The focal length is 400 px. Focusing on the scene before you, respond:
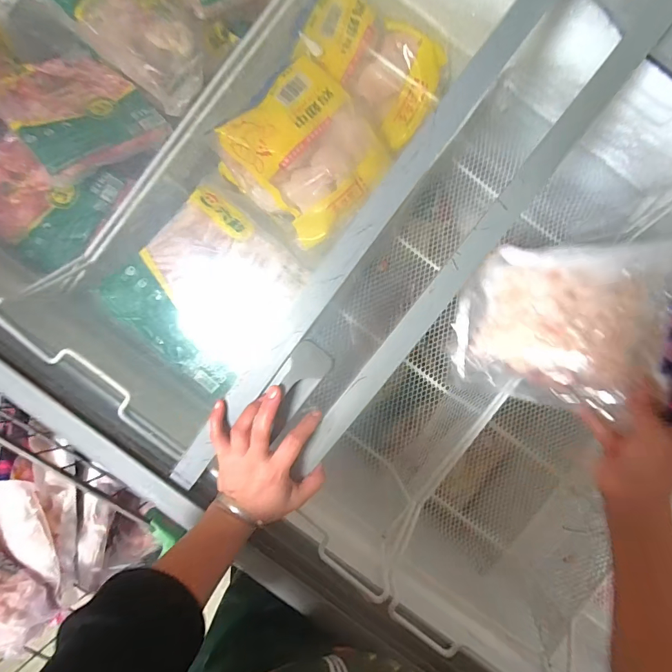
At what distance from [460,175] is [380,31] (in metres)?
0.254

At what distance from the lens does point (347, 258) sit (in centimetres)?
39.9

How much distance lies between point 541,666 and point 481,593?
0.404ft

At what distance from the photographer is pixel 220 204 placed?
1.943ft

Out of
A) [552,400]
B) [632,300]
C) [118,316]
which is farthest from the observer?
[118,316]

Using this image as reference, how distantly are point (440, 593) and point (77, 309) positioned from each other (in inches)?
25.96

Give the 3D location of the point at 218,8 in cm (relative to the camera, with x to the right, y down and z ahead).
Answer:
(-16.5, -45.9, 56.3)

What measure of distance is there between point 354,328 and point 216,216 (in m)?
0.300

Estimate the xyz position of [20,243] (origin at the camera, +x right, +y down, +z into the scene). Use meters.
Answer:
(-0.450, -0.132, 0.575)

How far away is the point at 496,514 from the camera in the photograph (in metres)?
0.885

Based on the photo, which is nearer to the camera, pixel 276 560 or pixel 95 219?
pixel 276 560

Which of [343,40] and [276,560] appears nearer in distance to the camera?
[276,560]

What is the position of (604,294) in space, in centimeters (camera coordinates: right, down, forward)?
(27.4, -4.2, 41.0)

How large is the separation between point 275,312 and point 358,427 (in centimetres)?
27.7

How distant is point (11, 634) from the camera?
0.496m

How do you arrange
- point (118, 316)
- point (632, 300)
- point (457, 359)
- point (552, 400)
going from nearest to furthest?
point (632, 300) → point (552, 400) → point (457, 359) → point (118, 316)

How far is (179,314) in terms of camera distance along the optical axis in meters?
0.580

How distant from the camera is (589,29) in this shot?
0.442 m

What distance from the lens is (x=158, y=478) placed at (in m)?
0.455

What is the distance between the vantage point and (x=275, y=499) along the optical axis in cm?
41.7

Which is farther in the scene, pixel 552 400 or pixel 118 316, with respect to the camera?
pixel 118 316

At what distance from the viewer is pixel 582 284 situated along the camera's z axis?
41.9 cm

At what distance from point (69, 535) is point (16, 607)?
0.091 m
